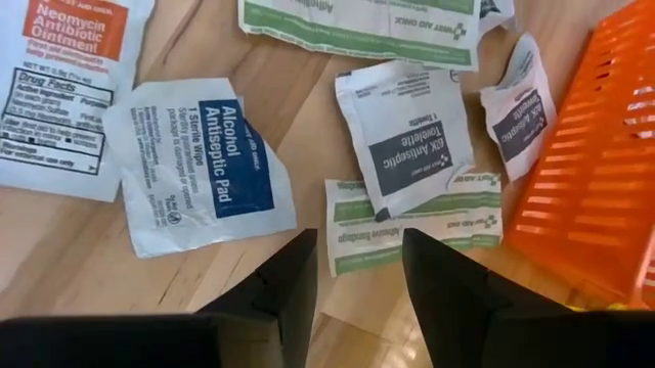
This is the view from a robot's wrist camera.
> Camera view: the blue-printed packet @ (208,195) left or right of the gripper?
Going by the photo, left.
